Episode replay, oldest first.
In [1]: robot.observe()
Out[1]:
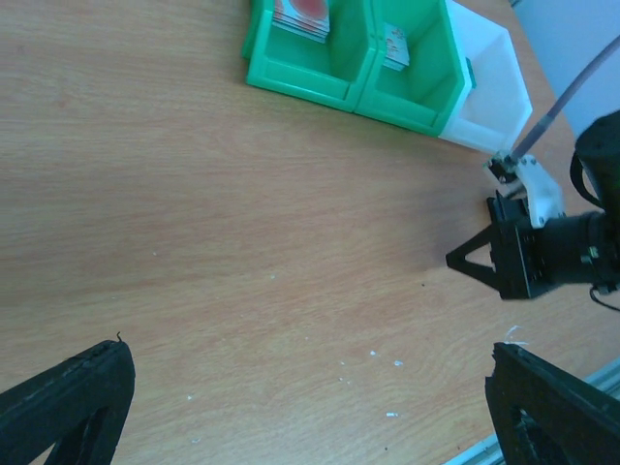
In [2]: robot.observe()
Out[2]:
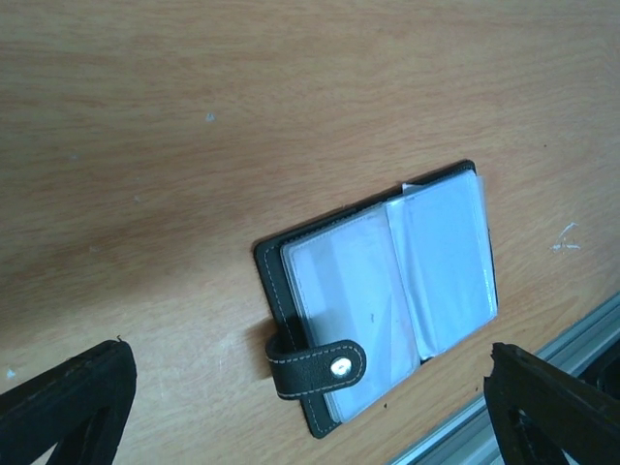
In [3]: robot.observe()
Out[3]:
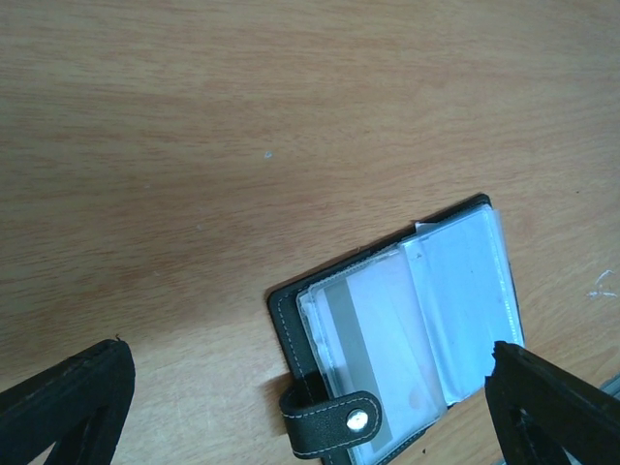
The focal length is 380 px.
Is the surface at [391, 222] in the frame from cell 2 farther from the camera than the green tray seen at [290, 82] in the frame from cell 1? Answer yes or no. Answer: No.
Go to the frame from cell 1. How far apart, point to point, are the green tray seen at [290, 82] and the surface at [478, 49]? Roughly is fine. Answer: About 0.34 m.
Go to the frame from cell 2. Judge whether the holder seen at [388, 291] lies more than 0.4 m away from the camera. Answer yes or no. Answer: No.
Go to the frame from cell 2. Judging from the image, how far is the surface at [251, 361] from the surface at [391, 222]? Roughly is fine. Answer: About 0.10 m.
